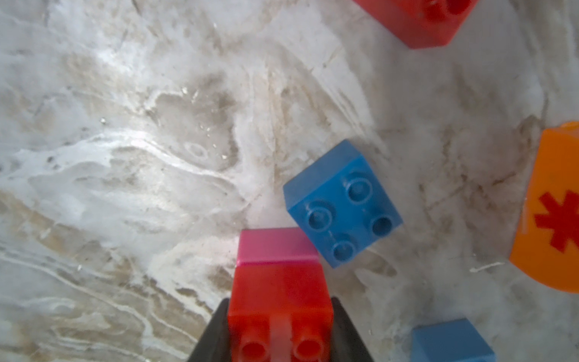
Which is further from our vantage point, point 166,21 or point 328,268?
point 328,268

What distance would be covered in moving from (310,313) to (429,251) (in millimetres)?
80

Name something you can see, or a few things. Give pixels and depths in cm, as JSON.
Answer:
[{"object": "long light-blue brick", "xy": [452, 359], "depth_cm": 13.3}, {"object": "small red square brick", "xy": [278, 334], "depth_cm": 8.0}, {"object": "small blue square brick", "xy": [343, 204], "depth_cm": 9.2}]

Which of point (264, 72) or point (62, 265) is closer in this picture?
point (264, 72)

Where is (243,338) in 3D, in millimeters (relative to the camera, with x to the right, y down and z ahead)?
(-13, 42, 76)

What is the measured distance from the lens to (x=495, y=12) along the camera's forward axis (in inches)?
3.58

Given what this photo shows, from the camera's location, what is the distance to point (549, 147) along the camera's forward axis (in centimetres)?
10.8

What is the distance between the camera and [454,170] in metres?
0.113

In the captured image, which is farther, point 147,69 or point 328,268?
point 328,268

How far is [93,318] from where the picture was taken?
0.124m

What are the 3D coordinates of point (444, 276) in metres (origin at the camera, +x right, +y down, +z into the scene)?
(0.078, 0.045, 0.136)

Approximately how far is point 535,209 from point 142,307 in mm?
185

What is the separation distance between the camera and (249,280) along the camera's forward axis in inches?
3.47

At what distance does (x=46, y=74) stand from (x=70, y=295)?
9.2 centimetres

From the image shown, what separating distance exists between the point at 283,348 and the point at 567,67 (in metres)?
0.143

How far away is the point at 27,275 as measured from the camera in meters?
0.112

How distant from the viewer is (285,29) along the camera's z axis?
0.086 meters

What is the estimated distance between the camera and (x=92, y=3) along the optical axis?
0.253ft
